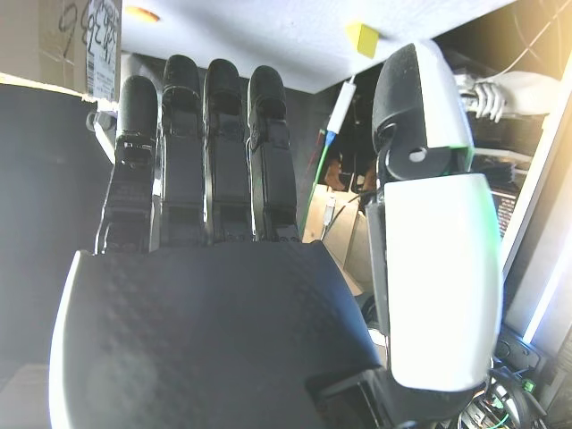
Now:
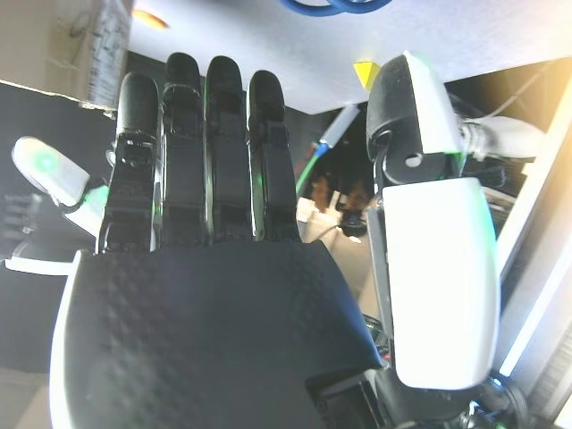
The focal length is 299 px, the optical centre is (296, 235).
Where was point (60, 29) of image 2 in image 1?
[49, 24]
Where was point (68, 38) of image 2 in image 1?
[58, 32]
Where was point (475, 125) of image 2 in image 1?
[488, 85]
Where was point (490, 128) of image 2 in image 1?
[504, 86]
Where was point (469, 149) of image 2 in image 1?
[485, 111]
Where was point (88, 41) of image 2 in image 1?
[79, 34]
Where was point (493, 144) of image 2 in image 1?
[509, 103]
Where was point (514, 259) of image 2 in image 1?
[533, 214]
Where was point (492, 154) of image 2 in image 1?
[507, 114]
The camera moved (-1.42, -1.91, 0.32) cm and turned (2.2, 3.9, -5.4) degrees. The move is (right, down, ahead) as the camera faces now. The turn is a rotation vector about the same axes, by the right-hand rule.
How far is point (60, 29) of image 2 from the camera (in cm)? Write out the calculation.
Match in image 1: (49, 24)
Lens distortion: too large to triangulate
Depth by eye ≈ 18.0 cm
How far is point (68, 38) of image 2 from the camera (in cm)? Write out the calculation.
Match in image 1: (58, 32)
Lens distortion: too large to triangulate
Depth by eye ≈ 19.1 cm
